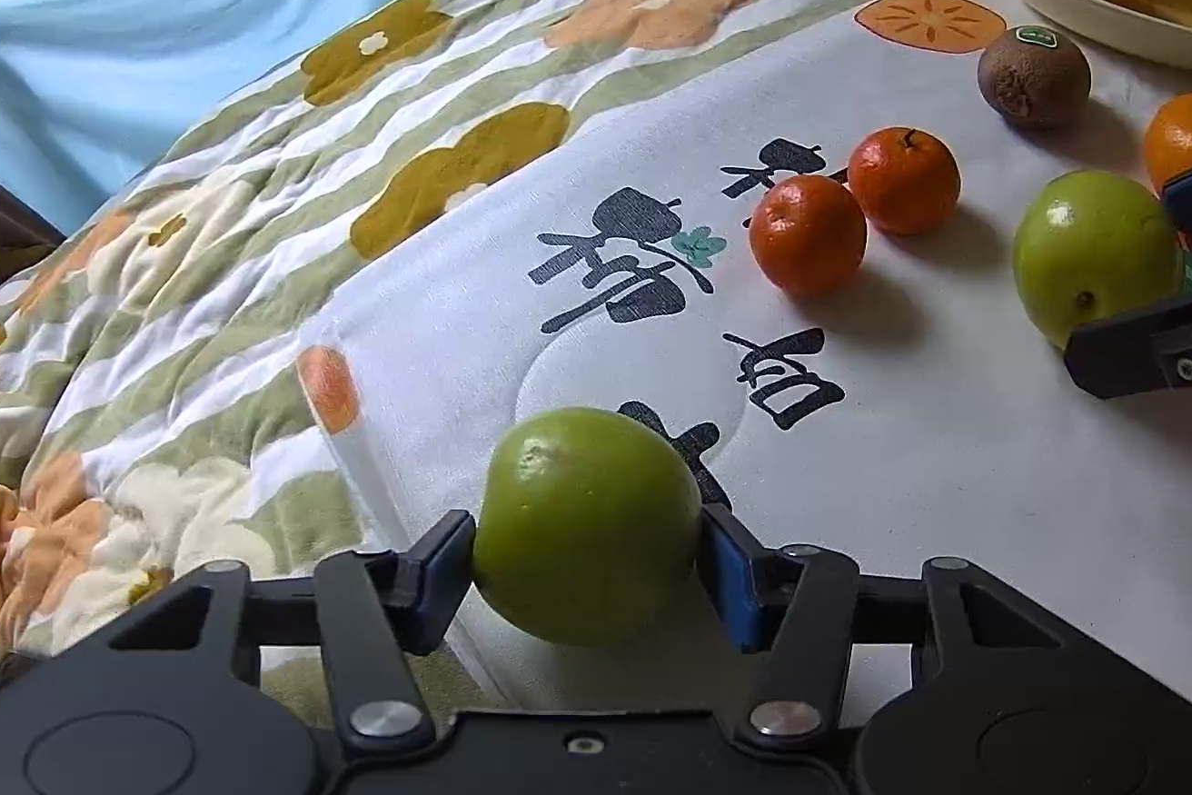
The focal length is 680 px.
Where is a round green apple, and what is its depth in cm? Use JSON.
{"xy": [589, 510], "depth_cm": 12.5}
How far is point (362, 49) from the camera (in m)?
0.97
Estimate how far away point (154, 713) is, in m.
0.05
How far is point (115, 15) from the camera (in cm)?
99.8
